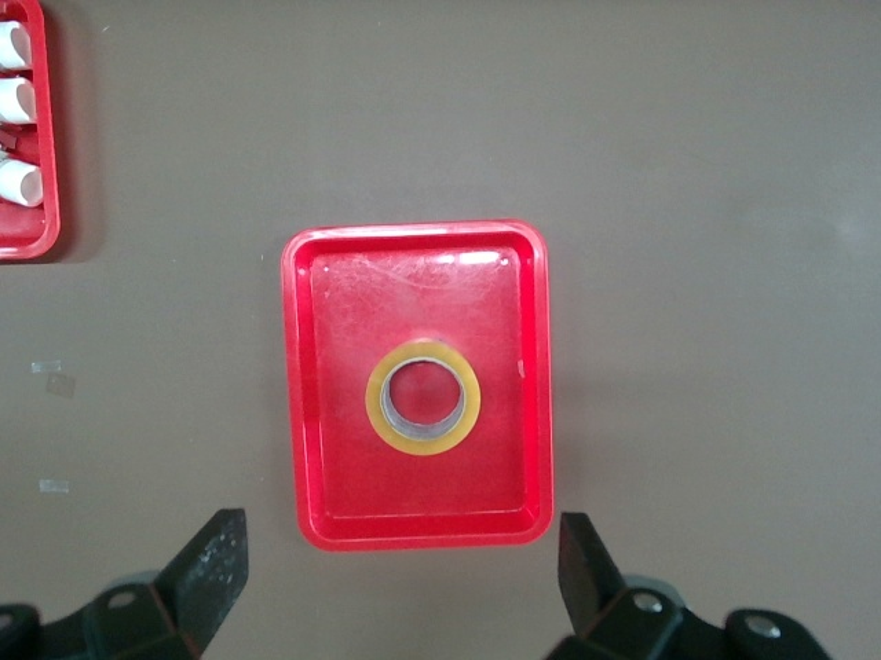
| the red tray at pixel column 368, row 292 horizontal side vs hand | left |
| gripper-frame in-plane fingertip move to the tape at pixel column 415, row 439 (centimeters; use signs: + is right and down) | [-1.4, 8.7] |
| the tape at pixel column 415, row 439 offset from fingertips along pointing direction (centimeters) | 35.2 |
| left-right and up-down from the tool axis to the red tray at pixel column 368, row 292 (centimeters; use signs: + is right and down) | [-6.5, -5.5] |
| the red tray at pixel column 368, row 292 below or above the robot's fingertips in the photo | above |
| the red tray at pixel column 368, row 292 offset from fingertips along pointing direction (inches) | 16.1 |
